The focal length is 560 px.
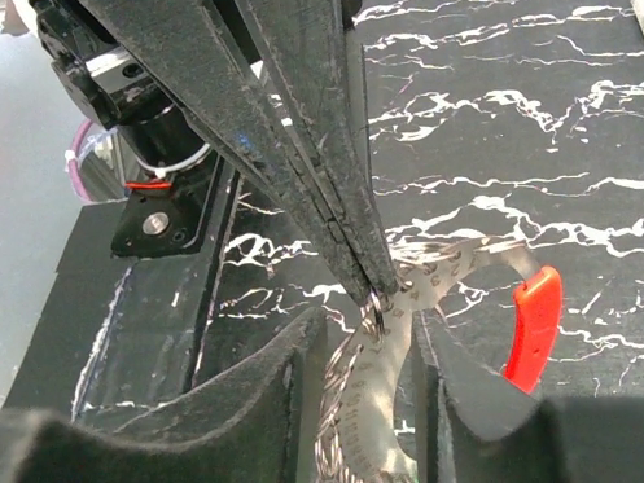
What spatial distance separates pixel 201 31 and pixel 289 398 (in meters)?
0.067

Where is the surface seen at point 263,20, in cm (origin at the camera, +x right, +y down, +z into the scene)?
(-1.0, -4.1, 10.6)

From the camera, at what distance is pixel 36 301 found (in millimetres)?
428

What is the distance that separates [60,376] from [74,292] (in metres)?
0.066

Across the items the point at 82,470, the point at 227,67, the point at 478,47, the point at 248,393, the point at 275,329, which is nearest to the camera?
the point at 82,470

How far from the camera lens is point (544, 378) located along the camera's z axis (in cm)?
28.7

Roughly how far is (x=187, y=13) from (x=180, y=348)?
295 millimetres

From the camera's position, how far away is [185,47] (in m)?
0.107

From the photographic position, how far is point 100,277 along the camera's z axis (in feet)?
1.391

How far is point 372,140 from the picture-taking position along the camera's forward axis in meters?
0.433

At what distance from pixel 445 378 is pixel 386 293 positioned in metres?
0.046

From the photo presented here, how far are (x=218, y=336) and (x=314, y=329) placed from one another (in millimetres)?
251

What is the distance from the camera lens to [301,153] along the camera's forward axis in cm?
11.8

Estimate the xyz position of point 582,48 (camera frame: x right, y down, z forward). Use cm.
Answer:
(20.9, -15.6, 43.0)

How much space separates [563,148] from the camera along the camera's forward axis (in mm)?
376

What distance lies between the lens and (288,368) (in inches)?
3.93

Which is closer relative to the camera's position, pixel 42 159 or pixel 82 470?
pixel 82 470

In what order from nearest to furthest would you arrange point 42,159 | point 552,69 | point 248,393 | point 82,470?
point 82,470 < point 248,393 < point 552,69 < point 42,159

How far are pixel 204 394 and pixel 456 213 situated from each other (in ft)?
0.995

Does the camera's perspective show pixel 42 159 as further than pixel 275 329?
Yes

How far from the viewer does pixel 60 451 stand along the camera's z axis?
37 millimetres

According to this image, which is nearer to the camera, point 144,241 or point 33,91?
point 144,241

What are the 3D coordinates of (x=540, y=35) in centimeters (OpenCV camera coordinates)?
(18.4, -17.3, 45.4)
